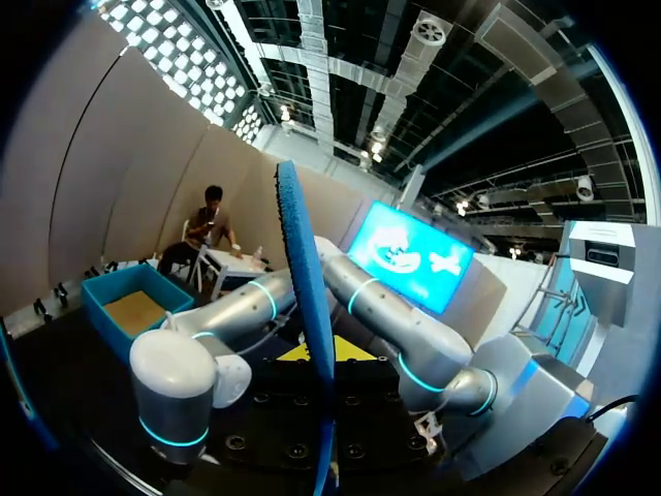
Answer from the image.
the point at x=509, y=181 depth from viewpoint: 4.08 metres
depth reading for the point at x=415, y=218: 1.82 metres
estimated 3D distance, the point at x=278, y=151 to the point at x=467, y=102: 6.32 metres
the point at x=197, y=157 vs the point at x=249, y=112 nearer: the point at x=197, y=157
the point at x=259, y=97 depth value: 5.55 metres
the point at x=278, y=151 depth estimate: 7.21 metres
